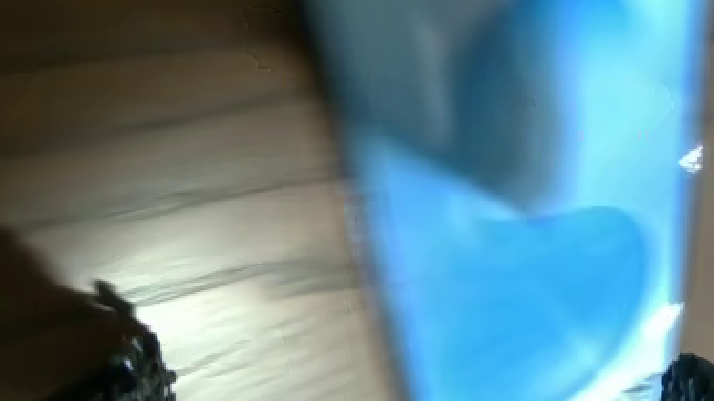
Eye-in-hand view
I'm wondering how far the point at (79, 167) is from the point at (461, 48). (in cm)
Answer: 5.5 centimetres
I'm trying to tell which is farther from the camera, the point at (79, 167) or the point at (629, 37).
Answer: the point at (629, 37)
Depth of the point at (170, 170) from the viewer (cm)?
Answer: 8.7 centimetres
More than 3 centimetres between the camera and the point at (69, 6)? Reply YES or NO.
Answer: YES
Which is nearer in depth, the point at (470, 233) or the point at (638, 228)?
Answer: the point at (470, 233)
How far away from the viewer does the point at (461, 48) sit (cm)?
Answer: 9.1 centimetres
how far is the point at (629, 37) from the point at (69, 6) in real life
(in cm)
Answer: 8.7 centimetres
